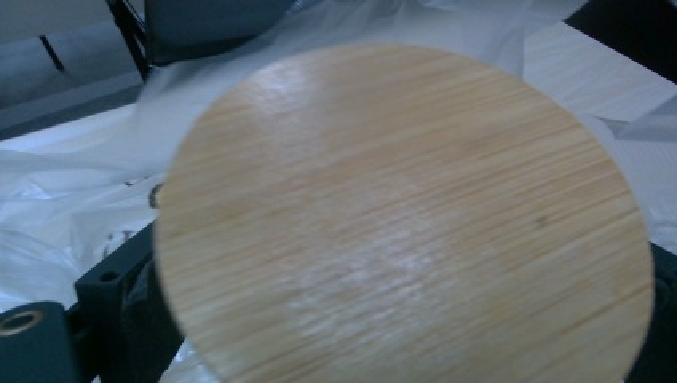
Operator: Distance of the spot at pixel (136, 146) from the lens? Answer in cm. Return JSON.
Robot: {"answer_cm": 26.9}
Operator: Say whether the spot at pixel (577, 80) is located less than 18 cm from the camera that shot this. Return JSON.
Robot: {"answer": false}
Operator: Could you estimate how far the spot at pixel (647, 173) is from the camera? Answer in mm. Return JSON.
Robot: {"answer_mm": 257}
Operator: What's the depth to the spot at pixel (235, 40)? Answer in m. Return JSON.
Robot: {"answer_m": 0.763}
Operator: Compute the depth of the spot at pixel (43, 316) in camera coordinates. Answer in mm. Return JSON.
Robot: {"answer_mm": 61}
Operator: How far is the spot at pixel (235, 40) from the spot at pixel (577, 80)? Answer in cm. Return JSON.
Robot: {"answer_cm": 67.0}
